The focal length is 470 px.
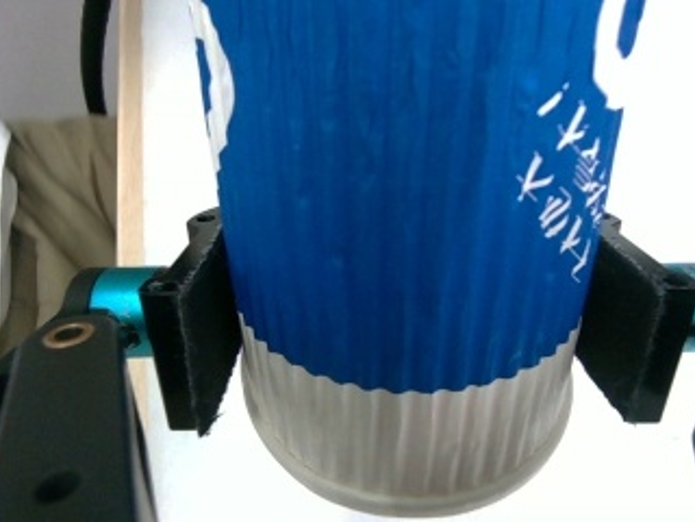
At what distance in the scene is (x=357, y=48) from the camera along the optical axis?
0.173 ft

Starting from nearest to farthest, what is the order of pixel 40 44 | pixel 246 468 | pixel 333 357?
pixel 333 357 → pixel 246 468 → pixel 40 44

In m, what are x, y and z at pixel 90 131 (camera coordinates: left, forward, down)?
(0.192, 0.355, -0.097)

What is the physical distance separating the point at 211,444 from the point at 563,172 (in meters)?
0.181

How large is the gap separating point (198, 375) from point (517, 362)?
53 millimetres

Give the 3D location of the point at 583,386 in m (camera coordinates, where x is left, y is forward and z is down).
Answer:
(-0.110, 0.216, 0.058)

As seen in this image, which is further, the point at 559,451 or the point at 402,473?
the point at 559,451

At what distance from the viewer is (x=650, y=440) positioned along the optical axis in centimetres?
20.7

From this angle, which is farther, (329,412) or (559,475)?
(559,475)

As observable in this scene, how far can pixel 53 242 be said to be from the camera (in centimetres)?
30.8

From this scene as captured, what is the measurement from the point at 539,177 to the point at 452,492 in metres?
0.057

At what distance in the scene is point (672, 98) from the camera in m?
0.286

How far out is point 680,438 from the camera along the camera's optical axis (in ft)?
0.683

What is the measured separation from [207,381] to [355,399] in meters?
0.028

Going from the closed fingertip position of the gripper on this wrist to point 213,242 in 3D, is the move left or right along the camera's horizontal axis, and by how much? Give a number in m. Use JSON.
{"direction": "left", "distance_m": 0.037}

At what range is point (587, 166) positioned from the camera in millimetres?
64

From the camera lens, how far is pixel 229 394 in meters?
0.205

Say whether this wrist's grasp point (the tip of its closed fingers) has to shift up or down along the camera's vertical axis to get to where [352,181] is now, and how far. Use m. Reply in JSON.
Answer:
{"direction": "up", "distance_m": 0.016}

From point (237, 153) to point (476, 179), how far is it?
0.033 metres

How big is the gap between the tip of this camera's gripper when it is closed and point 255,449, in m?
0.121

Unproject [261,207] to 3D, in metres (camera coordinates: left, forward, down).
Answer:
(0.012, 0.068, -0.008)

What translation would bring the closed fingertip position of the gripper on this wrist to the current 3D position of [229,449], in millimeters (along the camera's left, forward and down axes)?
(61, 84, 71)

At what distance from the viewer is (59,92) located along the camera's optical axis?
1026 mm

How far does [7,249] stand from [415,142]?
315 millimetres

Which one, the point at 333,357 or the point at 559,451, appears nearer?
the point at 333,357

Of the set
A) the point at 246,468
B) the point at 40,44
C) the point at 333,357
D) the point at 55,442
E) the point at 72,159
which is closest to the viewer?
the point at 55,442

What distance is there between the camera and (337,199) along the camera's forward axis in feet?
0.202
